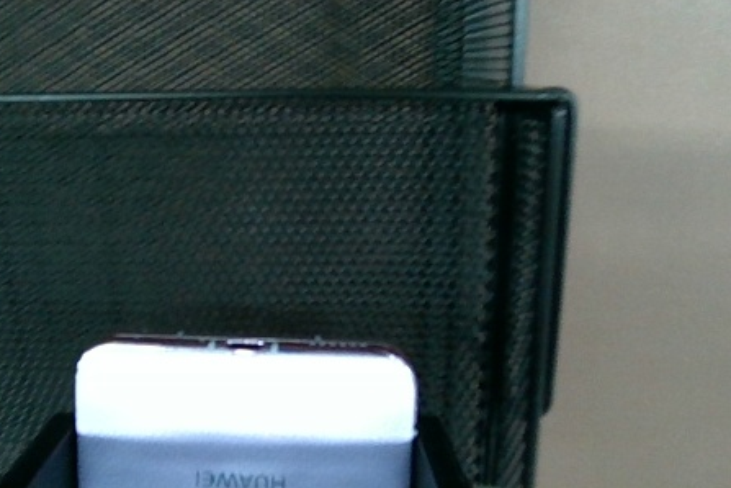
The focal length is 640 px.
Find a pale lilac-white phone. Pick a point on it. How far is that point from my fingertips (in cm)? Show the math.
Where the fingertips would meet: pixel (251, 439), depth ~ 16.4 cm
Pale lilac-white phone: pixel (244, 467), depth ~ 13.6 cm
Forward = object depth - fingertip depth = 13.6 - 16.4 = -2.8 cm
Right of the fingertips ~ 0.0 cm
Down from the fingertips ~ -0.4 cm
Straight-line distance = sqrt(forward**2 + right**2 + down**2) = sqrt((-2.8)**2 + 0.0**2 + (-0.4)**2) = 2.8 cm
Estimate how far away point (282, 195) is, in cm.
29.5
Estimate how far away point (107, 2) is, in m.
0.281
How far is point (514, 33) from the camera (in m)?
0.157
